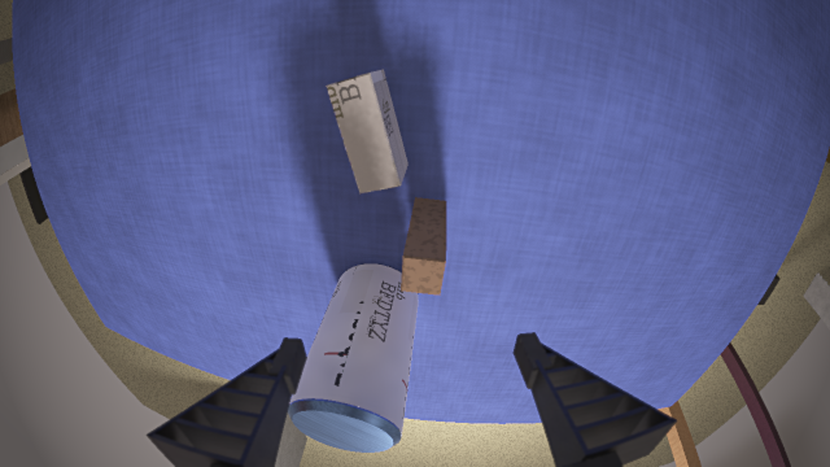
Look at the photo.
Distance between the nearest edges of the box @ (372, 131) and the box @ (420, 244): 23 millimeters
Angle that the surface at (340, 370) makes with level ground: 90 degrees
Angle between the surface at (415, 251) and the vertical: 2 degrees
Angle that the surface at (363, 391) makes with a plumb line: 0 degrees
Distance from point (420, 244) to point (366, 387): 78 millimeters
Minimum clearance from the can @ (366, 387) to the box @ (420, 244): 36 millimeters
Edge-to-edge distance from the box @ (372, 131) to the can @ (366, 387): 70 millimeters
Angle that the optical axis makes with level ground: 58 degrees
